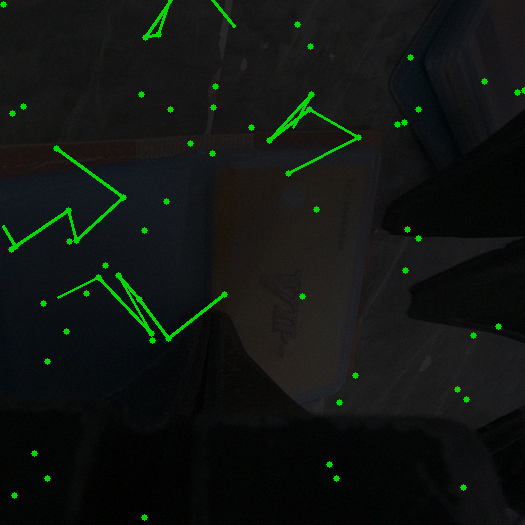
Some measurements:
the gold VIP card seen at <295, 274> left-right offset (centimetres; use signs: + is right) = +2.7
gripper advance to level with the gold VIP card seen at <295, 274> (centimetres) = 1.7
